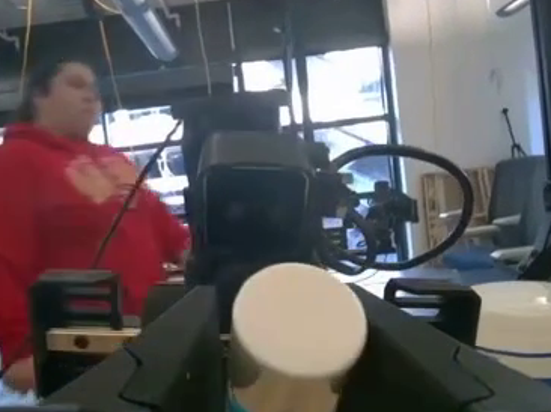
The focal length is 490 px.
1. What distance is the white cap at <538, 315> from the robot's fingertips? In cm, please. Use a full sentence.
Measured from the fingertips, the white cap at <538, 315> is 34.4 cm away.
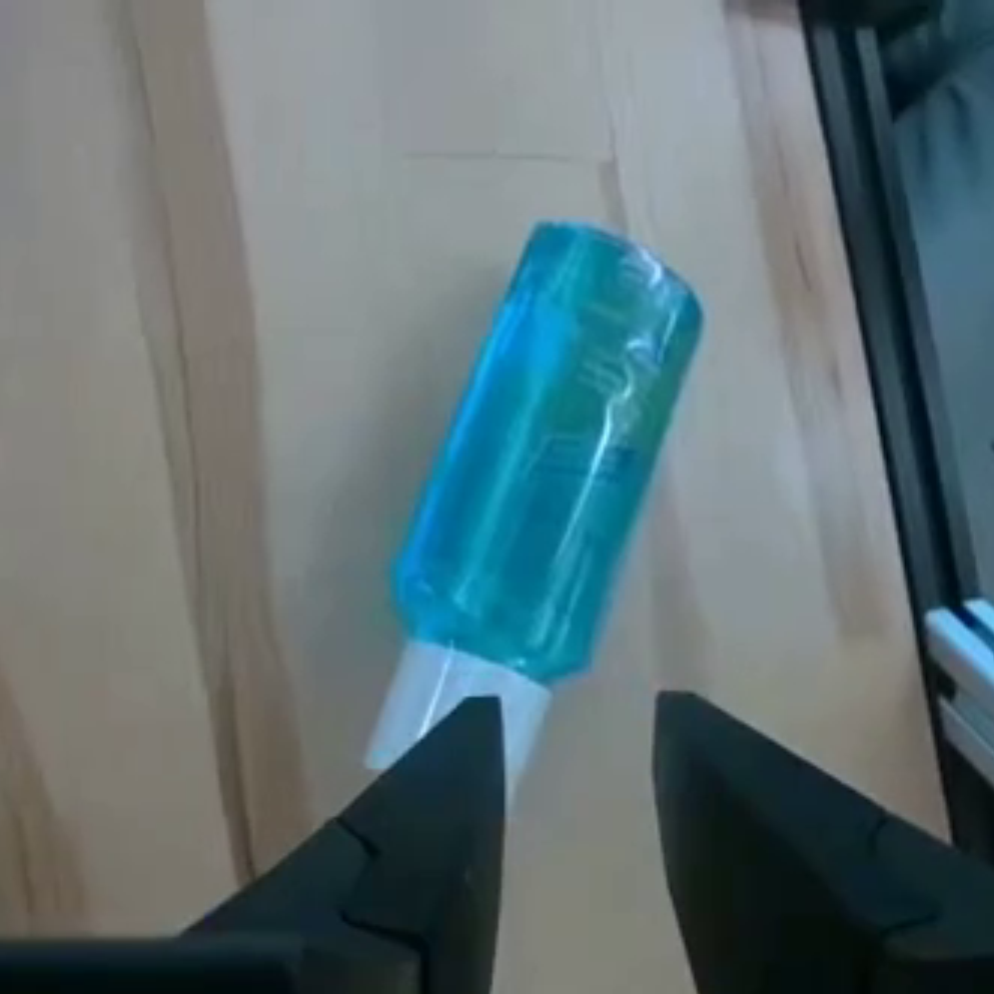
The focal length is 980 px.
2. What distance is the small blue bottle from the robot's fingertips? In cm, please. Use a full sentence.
Measured from the fingertips, the small blue bottle is 4.4 cm away.
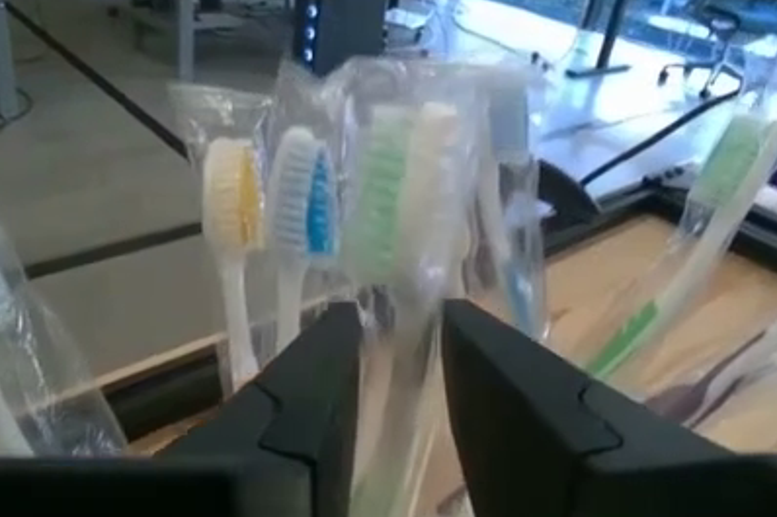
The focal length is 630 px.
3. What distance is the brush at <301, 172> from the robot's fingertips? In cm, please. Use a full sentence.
Measured from the fingertips, the brush at <301, 172> is 4.0 cm away.
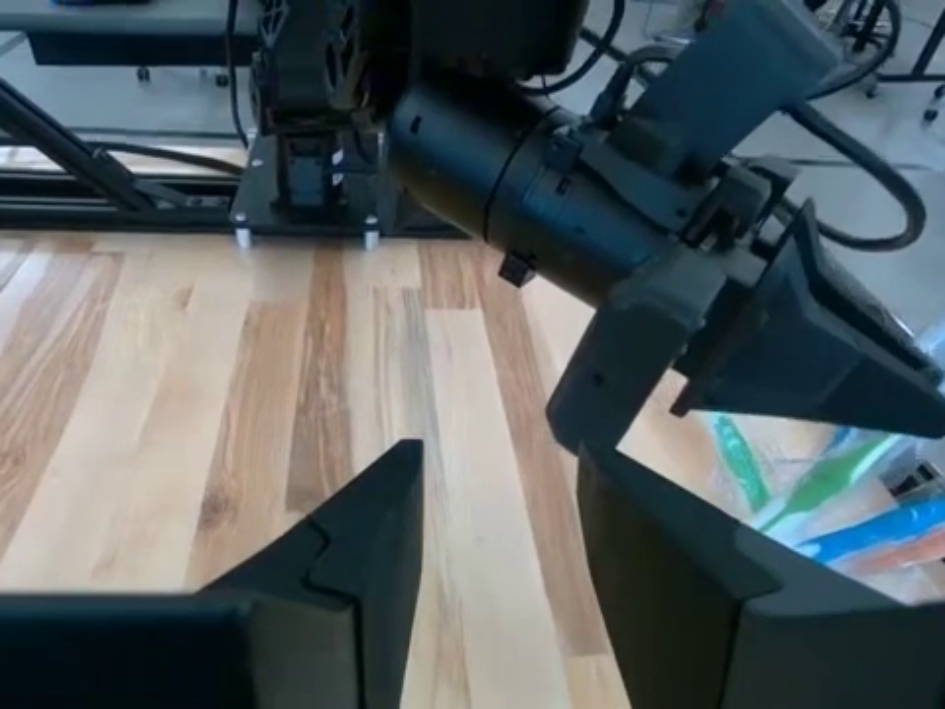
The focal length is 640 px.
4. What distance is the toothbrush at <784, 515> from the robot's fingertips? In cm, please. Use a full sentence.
Measured from the fingertips, the toothbrush at <784, 515> is 20.9 cm away.
